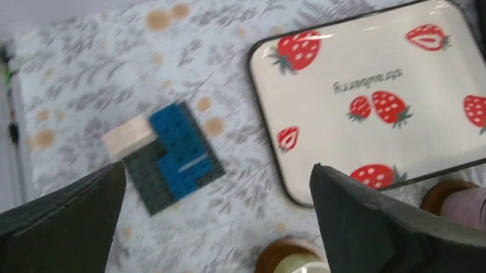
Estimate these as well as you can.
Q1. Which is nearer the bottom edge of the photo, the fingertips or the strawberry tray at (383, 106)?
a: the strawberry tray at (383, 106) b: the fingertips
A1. b

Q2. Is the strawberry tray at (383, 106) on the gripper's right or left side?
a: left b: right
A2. b

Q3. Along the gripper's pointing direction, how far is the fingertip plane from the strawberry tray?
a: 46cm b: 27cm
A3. b

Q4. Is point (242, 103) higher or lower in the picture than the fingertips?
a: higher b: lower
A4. a

